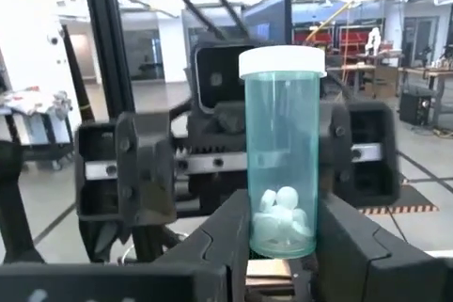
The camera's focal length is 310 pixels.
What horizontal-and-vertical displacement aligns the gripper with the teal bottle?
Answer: 0 millimeters right and 23 millimeters up
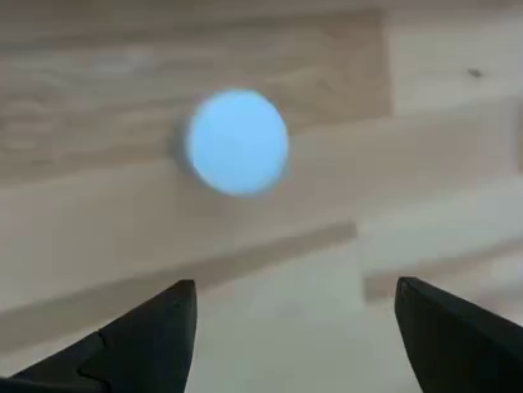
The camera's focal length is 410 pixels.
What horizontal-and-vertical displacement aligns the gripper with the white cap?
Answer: 16 millimeters left and 39 millimeters up
